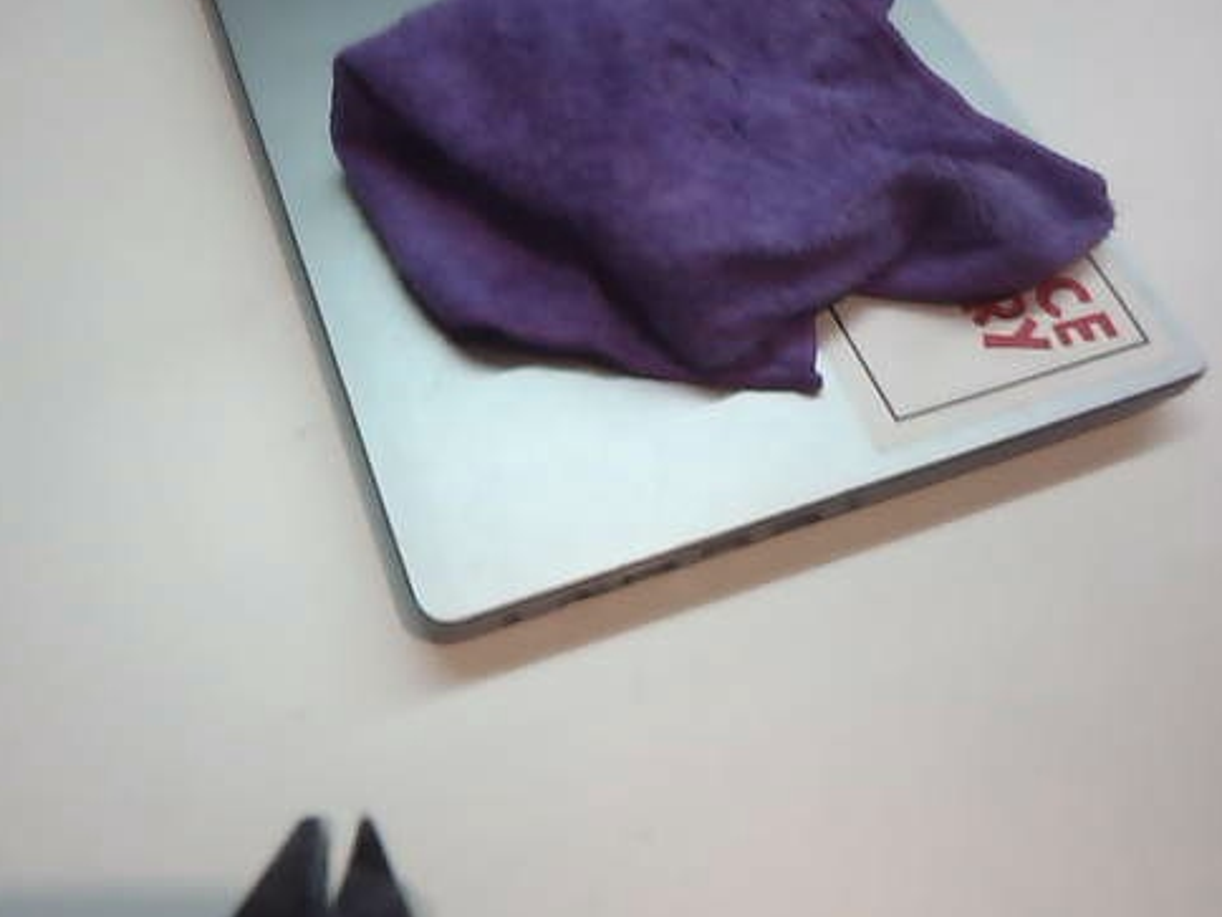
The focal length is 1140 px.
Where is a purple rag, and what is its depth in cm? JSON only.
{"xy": [665, 137], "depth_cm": 32.3}
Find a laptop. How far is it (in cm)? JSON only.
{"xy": [531, 483], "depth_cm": 31.5}
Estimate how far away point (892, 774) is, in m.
0.291
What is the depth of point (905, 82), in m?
0.355
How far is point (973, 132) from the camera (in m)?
0.347
